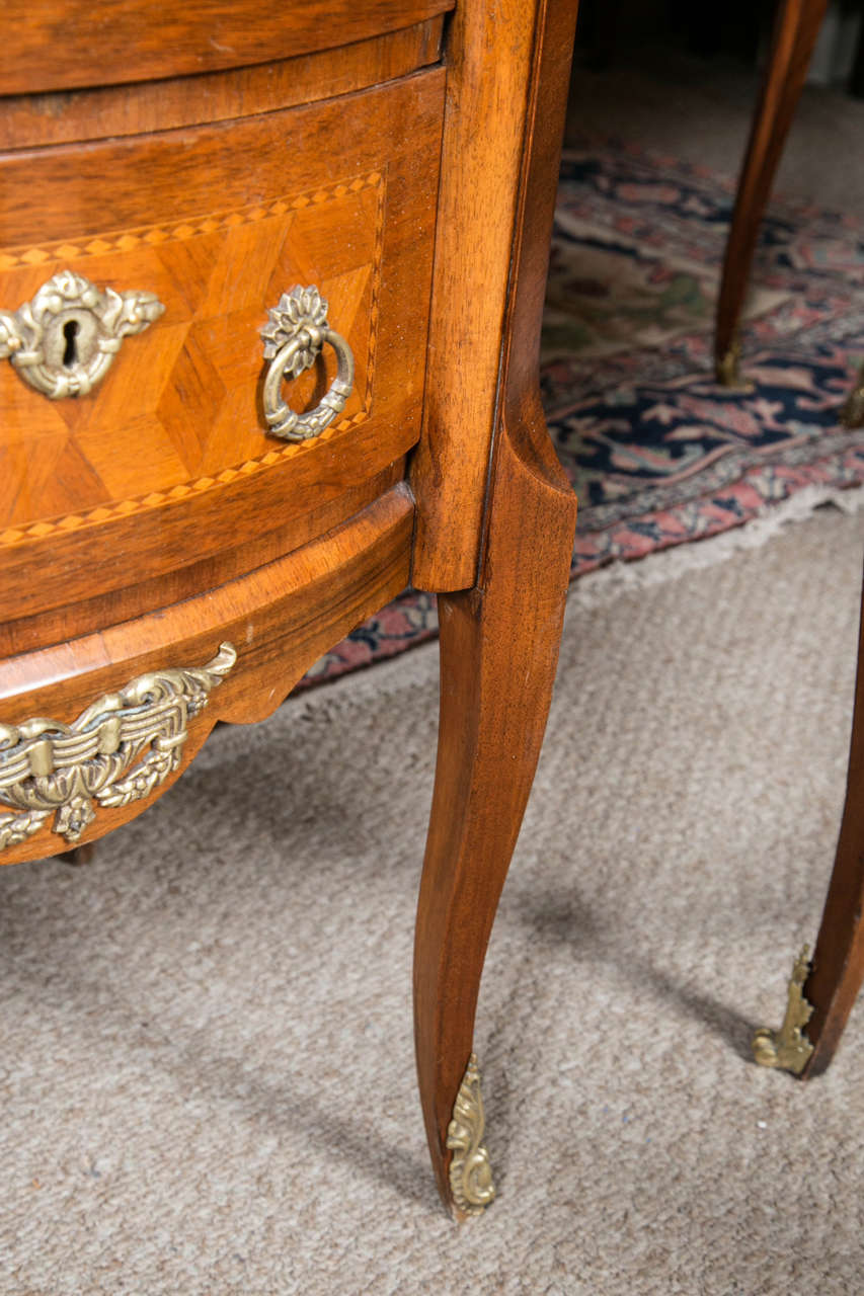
Operator: In this picture, how far from the camera is the slender table leg at (485, 788)? (Unit: cm)
Robot: about 92.8 cm
Operator: From where this photo was taken, how far away is the brass foot on table leg at (469, 1148)? (Unit: cm)
Robot: about 104.3 cm
Operator: Between the slender table leg at (485, 788) and the brass ring pull handle at (299, 355), what's the distance? (Unit: cm)
Robot: about 25.1 cm
Operator: Which is farther away in this picture, the point at (516, 658) or the point at (445, 52)?
Robot: the point at (516, 658)
Operator: how far is it the point at (445, 52) to the brass foot on table leg at (469, 1148)
(Unit: cm)
Robot: about 54.9 cm
Operator: What's the z-distance of the brass ring pull handle at (299, 355) from the camera? (Unit: cm)
Robot: about 75.8 cm
Operator: depth from camera for the point at (38, 240)
(Unit: cm)
Robot: about 68.3 cm
Operator: distance from camera to the point at (67, 768)? (Unit: cm)
Robot: about 77.6 cm
